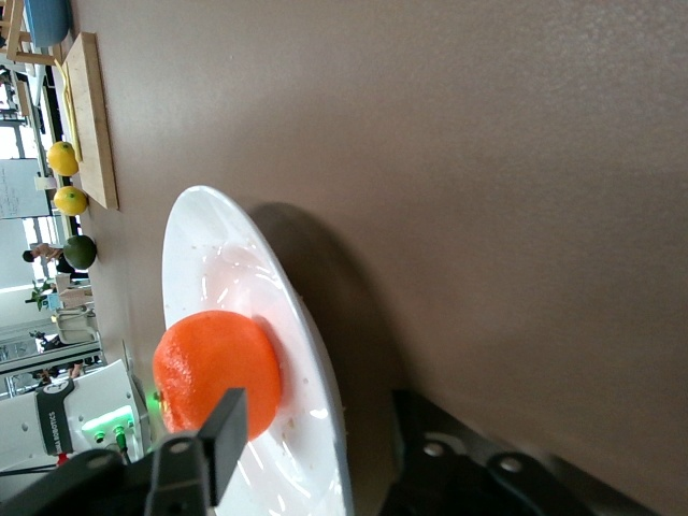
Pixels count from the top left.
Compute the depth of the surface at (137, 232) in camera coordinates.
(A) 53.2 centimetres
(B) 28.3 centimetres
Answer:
A
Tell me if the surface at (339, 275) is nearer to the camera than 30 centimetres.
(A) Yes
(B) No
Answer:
A
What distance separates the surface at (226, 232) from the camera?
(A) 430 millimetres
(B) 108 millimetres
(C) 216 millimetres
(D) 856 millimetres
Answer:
C
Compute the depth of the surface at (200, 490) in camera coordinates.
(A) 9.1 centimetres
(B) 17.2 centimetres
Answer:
A
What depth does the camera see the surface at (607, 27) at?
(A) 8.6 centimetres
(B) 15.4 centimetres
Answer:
A
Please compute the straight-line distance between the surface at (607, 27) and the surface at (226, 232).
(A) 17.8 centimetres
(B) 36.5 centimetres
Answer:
A
